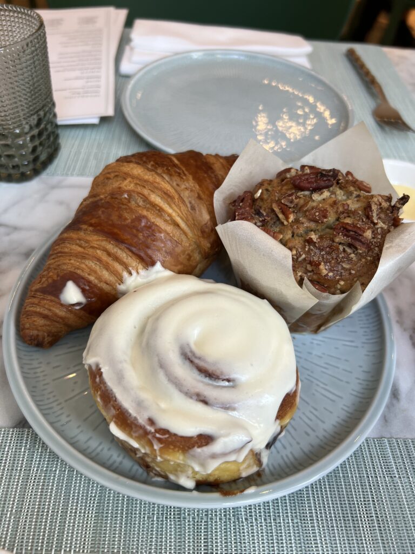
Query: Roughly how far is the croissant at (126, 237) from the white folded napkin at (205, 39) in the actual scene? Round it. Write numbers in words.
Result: Thirty-seven centimetres
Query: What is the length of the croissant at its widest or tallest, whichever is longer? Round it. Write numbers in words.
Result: Sixteen centimetres
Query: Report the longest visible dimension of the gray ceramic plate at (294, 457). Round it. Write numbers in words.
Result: Twenty centimetres
